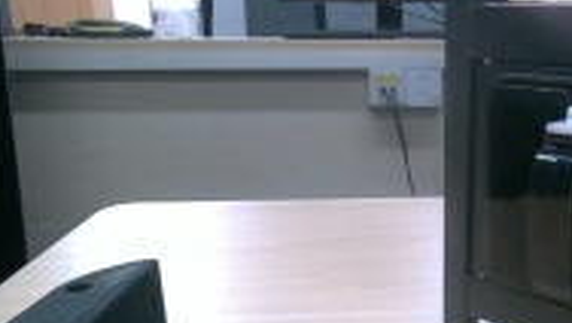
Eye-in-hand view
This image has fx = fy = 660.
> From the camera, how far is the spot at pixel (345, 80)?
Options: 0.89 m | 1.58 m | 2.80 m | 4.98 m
1.58 m
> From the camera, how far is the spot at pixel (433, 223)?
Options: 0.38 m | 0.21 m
0.38 m
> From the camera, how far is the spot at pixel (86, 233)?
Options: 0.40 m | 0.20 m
0.40 m
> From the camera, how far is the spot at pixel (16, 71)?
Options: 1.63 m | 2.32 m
1.63 m
